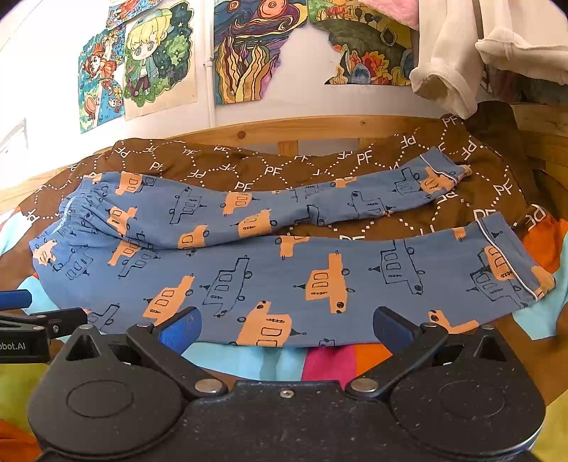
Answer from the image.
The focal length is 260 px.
Range to the spot at pixel [255, 311] in cm?
The distance between the camera and the spot at pixel [255, 311] comes out to 24.7 cm.
Can you measure the spot at pixel [354, 300] to the spot at pixel [187, 151] in cm?
From the spot at pixel [354, 300] to the spot at pixel [187, 151] it is 47.7 cm.
Is the spot at pixel [354, 300] farther from the camera than the spot at pixel [396, 180], or is it the other way around?
As for the spot at pixel [354, 300] and the spot at pixel [396, 180], the farther away is the spot at pixel [396, 180].
Which is further into the scene, the spot at pixel [462, 320] or the spot at pixel [187, 151]?
Of the spot at pixel [462, 320] and the spot at pixel [187, 151], the one farther from the camera is the spot at pixel [187, 151].
